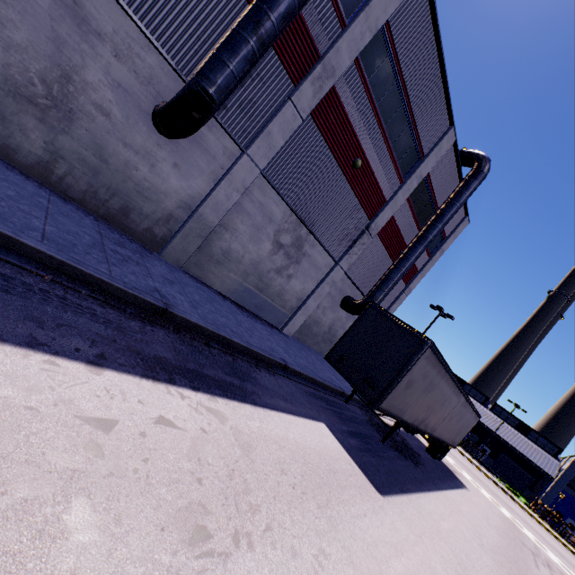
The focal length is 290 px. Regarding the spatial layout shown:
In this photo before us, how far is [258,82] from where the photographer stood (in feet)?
32.0

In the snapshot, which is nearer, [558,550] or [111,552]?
[111,552]

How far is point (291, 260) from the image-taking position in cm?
1432

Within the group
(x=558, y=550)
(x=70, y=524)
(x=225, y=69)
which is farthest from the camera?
(x=558, y=550)

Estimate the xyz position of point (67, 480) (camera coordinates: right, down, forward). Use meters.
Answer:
(-1.86, 1.63, 2.43)

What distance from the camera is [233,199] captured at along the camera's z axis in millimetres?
10984

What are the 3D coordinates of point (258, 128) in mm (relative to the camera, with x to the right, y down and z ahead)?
(-1062, -5803, 10461)

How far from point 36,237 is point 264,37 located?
7351mm

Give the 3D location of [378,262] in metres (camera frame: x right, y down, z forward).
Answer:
(5.88, -1.59, 18.53)

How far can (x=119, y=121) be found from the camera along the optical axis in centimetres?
826

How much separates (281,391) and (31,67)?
33.8 feet

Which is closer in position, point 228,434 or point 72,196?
point 228,434

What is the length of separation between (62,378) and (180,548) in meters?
2.18

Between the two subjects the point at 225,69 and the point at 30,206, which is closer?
the point at 30,206

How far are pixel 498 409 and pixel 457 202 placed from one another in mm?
56934

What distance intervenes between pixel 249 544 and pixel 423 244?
56.1 feet

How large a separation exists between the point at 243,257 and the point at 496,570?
13129 mm

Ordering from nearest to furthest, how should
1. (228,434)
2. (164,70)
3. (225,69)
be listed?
1. (228,434)
2. (225,69)
3. (164,70)

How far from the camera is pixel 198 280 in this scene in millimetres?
11656

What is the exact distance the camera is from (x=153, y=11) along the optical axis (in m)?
7.59

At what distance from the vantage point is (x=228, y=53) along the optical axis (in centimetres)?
739

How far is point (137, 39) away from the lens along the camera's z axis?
7676 millimetres

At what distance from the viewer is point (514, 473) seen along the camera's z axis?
159ft
